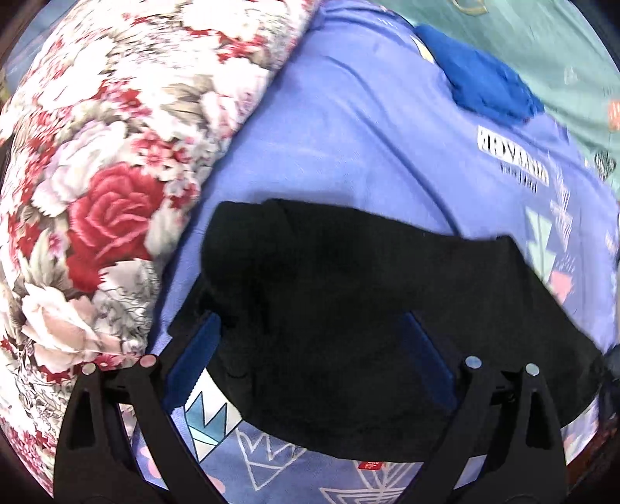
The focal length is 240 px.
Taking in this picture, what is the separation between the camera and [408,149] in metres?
0.24

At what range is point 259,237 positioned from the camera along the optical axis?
172mm

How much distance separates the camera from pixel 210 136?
0.530 ft

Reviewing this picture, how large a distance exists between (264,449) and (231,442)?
0.03m

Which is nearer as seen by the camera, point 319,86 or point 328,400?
point 328,400

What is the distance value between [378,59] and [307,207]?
0.27 metres

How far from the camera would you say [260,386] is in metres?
0.16

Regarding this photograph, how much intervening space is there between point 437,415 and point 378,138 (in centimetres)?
29.1

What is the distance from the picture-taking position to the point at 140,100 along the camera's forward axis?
112 millimetres

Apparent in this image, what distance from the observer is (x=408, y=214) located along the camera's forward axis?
0.23m

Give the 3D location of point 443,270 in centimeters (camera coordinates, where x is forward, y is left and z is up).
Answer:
(19.2, -12.2, -2.1)

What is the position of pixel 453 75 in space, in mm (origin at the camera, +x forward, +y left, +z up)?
(240, -219, 261)

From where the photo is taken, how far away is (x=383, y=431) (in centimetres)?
15.2

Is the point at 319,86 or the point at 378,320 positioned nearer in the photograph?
the point at 378,320

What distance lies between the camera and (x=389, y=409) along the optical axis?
0.16 meters

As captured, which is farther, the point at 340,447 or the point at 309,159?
the point at 309,159

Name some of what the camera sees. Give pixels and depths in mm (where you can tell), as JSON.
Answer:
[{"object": "flowered quilt", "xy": [97, 175]}, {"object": "pants", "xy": [349, 310], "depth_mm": 177}]

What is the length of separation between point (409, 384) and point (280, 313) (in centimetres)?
12.5
